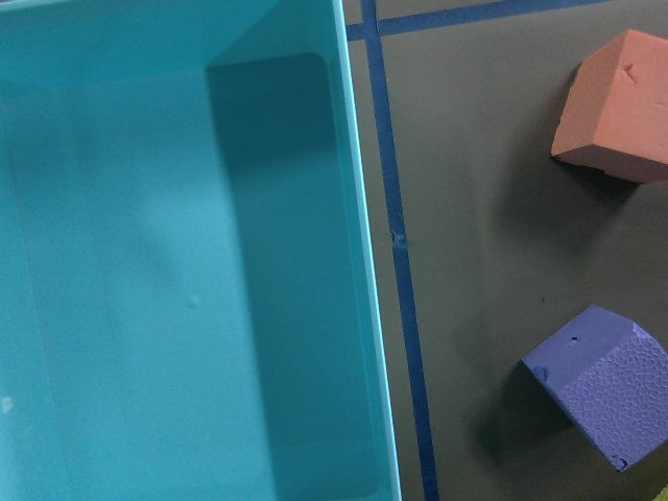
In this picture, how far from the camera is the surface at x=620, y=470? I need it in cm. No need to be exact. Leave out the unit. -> 27
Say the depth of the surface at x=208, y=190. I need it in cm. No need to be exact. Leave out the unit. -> 32
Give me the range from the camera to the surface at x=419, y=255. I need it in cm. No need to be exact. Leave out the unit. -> 32
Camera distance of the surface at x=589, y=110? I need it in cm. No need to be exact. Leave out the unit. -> 27
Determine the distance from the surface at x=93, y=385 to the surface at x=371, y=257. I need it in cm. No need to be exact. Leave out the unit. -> 24
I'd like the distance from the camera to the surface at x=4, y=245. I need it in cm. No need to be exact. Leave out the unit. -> 32
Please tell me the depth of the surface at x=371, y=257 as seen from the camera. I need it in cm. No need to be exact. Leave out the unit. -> 22
